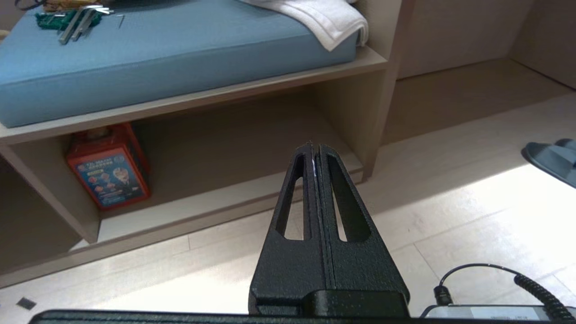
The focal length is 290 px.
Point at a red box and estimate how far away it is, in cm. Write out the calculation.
Position in the image: (105, 162)
Opposite edges: (94, 139), (125, 205)
Span in the image = sqrt((125 - 94)**2 + (205 - 139)**2) = 73 px
Actual span ~ 19.6 cm
Distance = focal length * actual span / span in the image = 290 * 19.6 / 73 = 77.9 cm
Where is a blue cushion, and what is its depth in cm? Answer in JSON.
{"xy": [189, 46], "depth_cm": 54.9}
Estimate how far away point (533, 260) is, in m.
0.775
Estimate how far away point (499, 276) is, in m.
0.747
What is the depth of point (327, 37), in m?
0.599
